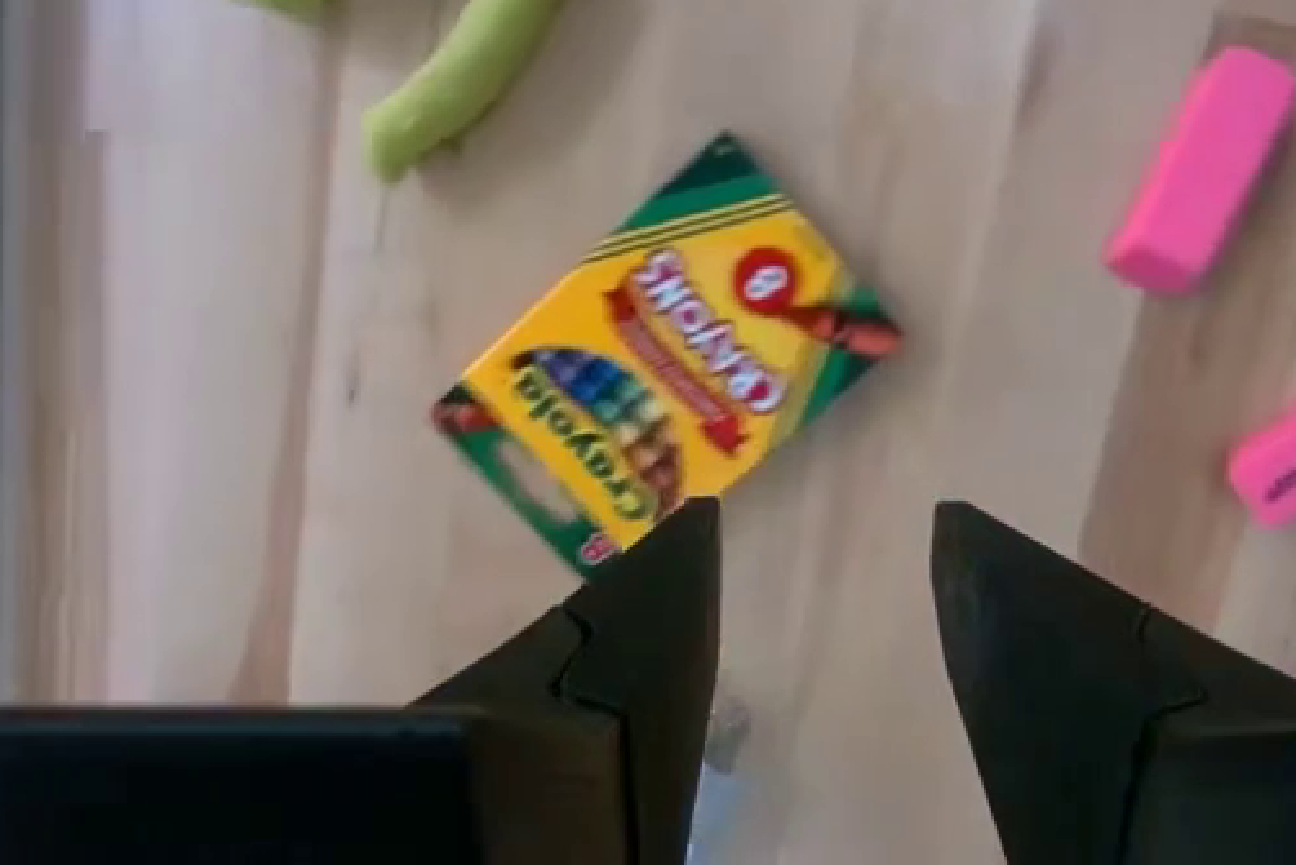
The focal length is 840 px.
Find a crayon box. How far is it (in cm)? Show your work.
Pixel: (672, 383)
Edges: (511, 503), (816, 233)
Apparent span = √((816 − 511)² + (503 − 233)²) = 407 px
Physical span ≈ 11.3 cm
Depth = focal length × physical span / apparent span = 840 × 11.3 / 407 = 23.3 cm
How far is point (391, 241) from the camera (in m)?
0.231
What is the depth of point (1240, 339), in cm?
22.4
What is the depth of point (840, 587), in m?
0.242
